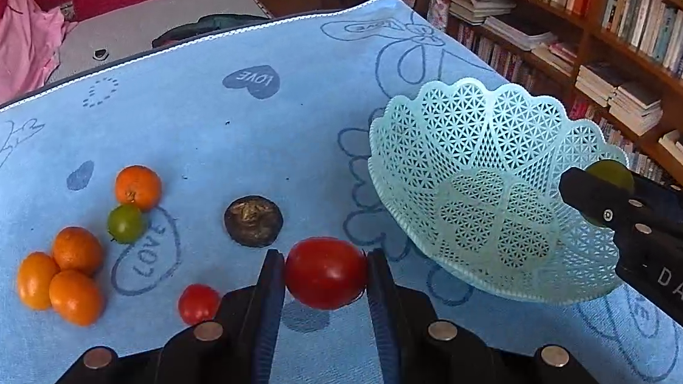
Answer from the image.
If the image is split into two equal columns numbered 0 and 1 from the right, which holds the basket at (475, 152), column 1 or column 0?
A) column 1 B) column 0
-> B)
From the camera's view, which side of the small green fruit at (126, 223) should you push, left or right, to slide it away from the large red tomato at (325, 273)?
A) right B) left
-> A)
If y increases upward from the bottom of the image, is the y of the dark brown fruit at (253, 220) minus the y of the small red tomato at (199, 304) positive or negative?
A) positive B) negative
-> A)
